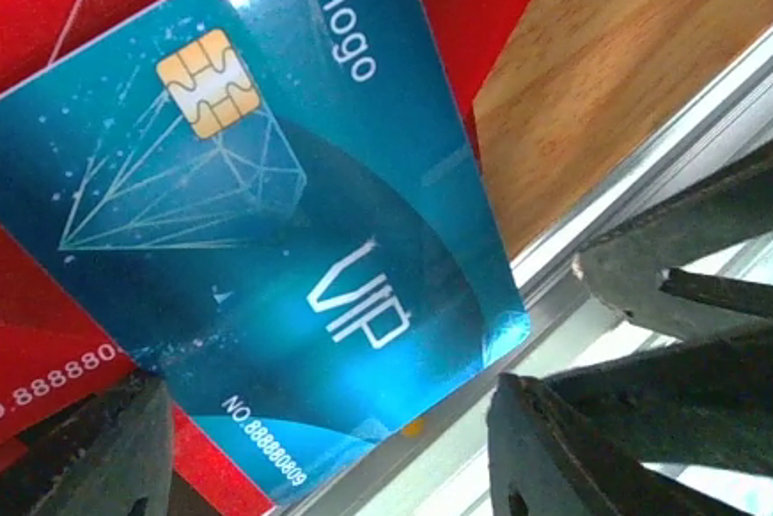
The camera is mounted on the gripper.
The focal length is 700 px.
**At what distance from the camera does the blue card near (243,176) appear? Tell me briefly.**
Roughly 85mm from the viewpoint.

**Looking at the blue card near (243,176), how wide is it? Tell me briefly.**
roughly 54mm

